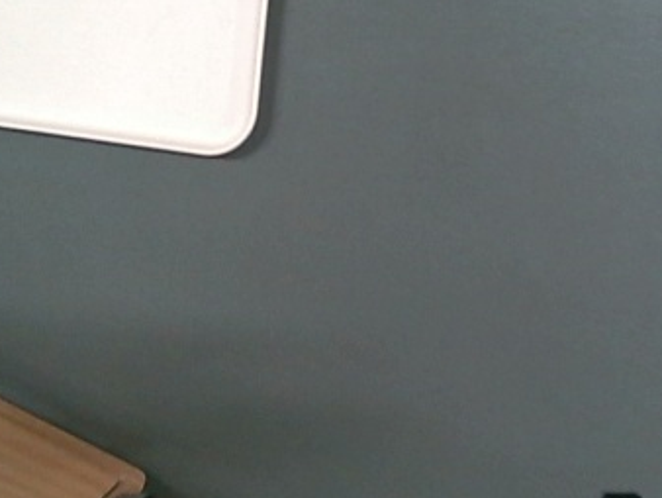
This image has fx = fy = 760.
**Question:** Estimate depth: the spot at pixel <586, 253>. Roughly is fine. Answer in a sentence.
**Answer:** The camera sees the spot at pixel <586, 253> at a depth of 51 centimeters.

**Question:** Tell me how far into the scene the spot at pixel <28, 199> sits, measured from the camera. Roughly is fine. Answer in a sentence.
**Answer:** From the look of it, the spot at pixel <28, 199> is 57 centimeters from the camera.

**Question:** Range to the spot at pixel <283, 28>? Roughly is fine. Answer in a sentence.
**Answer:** Relative to the camera, the spot at pixel <283, 28> sits at a depth of 52 centimeters.

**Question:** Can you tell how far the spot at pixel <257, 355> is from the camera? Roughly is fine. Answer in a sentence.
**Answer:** In this image, the depth of the spot at pixel <257, 355> is roughly 56 centimeters.

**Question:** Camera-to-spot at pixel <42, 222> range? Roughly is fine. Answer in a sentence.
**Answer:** From where the picture was taken, the spot at pixel <42, 222> is about 57 centimeters away.

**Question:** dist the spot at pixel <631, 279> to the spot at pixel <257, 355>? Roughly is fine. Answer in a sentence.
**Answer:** distance from the spot at pixel <631, 279> to the spot at pixel <257, 355> is roughly 27 centimeters

